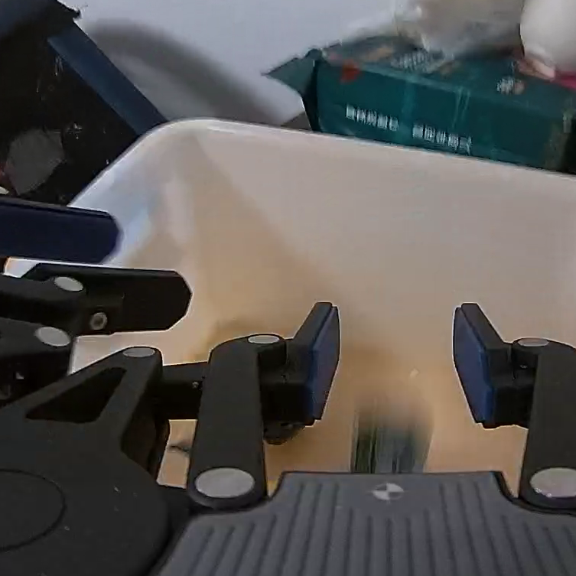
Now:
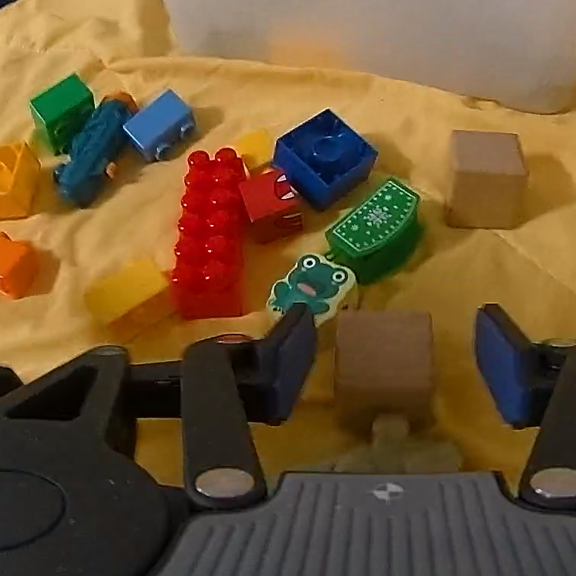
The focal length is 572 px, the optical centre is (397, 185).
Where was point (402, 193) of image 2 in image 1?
out of view
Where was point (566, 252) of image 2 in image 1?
out of view
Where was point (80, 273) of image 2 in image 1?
out of view
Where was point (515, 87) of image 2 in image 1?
out of view
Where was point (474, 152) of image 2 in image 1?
out of view
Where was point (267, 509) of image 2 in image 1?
on the gripper
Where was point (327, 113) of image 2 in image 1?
out of view
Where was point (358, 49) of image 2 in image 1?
out of view
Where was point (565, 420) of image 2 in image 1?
on the gripper
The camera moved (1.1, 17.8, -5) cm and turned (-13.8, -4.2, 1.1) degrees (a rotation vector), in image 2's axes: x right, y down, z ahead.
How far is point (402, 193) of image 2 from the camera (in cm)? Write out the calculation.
Match in image 1: out of view, so can't triangulate
Depth by eye ≈ 20.5 cm
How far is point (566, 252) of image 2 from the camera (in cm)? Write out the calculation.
Match in image 1: out of view, so can't triangulate
Depth by eye ≈ 20.9 cm
